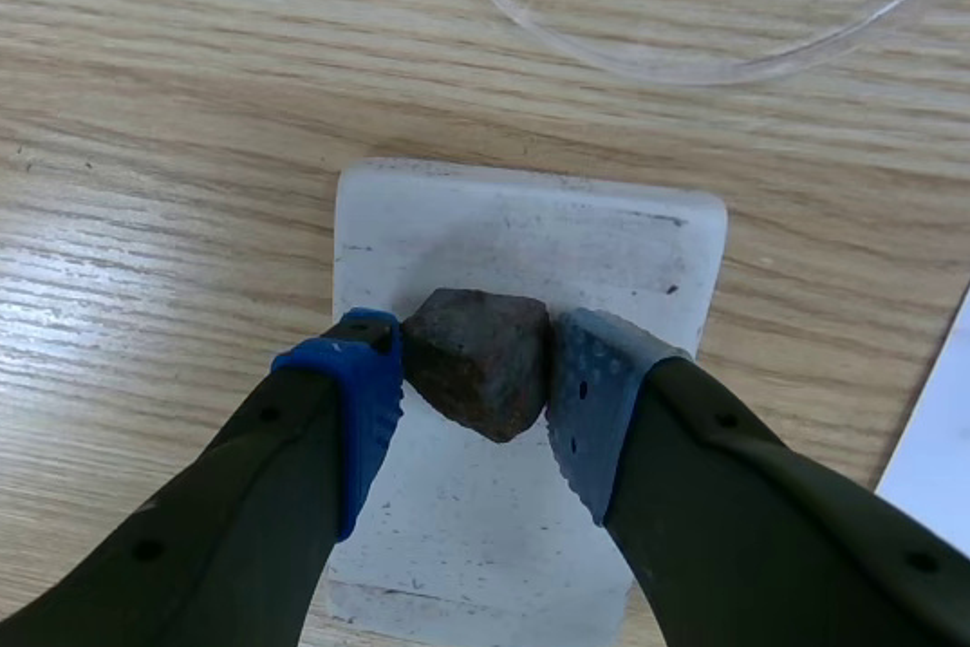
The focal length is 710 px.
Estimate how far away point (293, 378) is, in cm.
11.2
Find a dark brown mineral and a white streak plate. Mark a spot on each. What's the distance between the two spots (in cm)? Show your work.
Dark brown mineral: at (477, 360), depth ≈ 12.7 cm
White streak plate: at (515, 273), depth ≈ 11.7 cm
Offset in the image plane ≈ 1.5 cm
Depth offset = 12.7 - 11.7 = 1.0 cm
Straight-line distance = √(offset in the image plane² + depth offset²) = √(1.5² + 1.0²) = 1.8 cm
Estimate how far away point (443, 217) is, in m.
0.114
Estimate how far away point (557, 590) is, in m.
0.144
